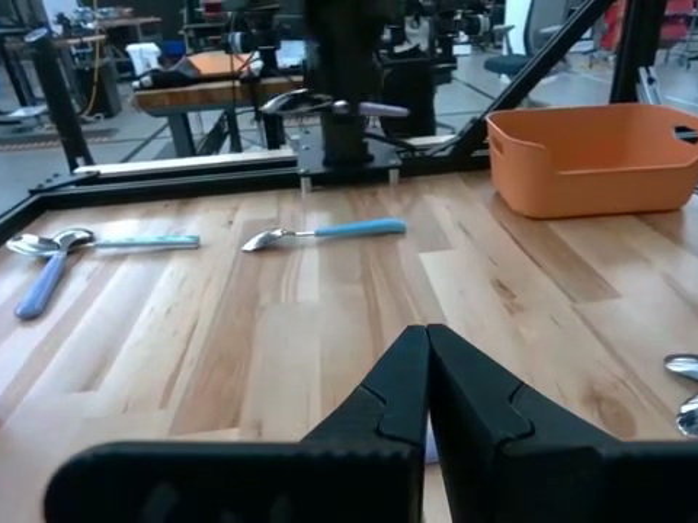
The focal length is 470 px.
The depth at the spot at column 573, row 317 is 31.1 cm.
Looking through the camera, the spot at column 138, row 275 is about 42.4 cm away.
The range from the camera to the spot at column 642, row 246 is 38.5 cm.
Of the spot at column 534, row 401 and the spot at column 109, row 397, the lower depth value goes to the spot at column 534, row 401.
